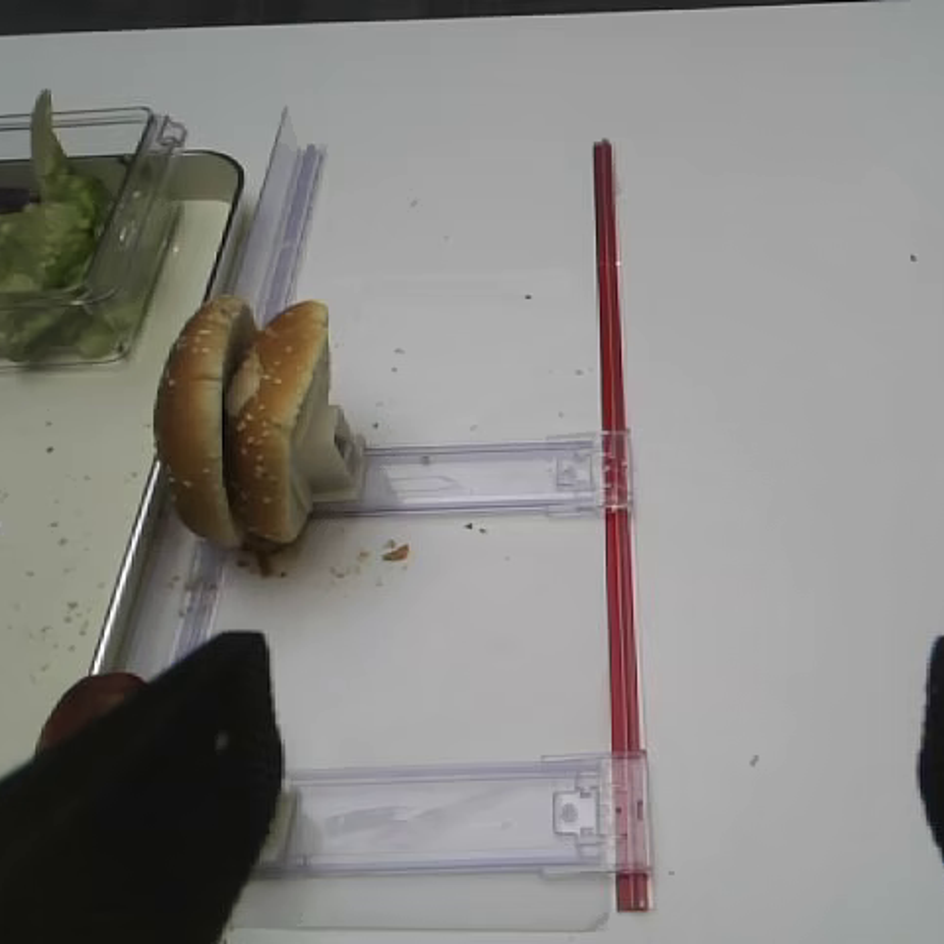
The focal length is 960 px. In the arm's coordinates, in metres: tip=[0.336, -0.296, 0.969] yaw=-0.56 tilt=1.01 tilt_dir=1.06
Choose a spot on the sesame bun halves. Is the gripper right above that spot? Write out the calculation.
Sesame bun halves: at (244, 417)
Where the gripper would land: below the picture
Offset right in the picture ≈ -0.126 m
Offset up in the picture ≈ 0.150 m
Picture right, in the arm's axes = (cos(yaw), sin(yaw)) = (cos(-0.56), sin(-0.56)) = (0.847, -0.531)
Picture up, in the arm's axes = (-sin(yaw), cos(yaw)) = (0.531, 0.847)
Move = offset right * picture right + offset up * picture up = -0.126 * (0.847, -0.531) + 0.150 * (0.531, 0.847) = (-0.027, 0.194) m
Target = tip + move = (0.336, -0.296) + (-0.027, 0.194) = (0.309, -0.102) m
Distance to move = sqrt((-0.027)^2 + 0.194^2) = 0.196 m
Lined up (within 0.02 m)? 0.196 >= 0.02, so no
